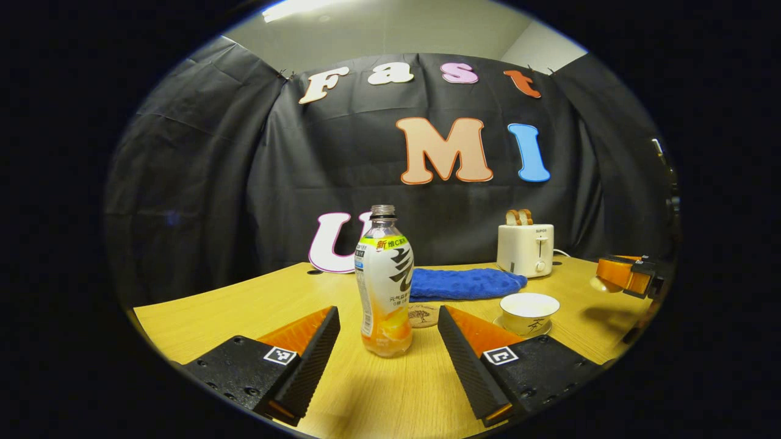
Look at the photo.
- Which horizontal direction in the camera image points from the bottle at [383, 250] toward the white teacup: left or right?
[A] left [B] right
- [B]
- In a photo editor, should I drag the bottle at [383, 250] left or right to bring it horizontally closer to the white teacup?
[A] right [B] left
- [A]
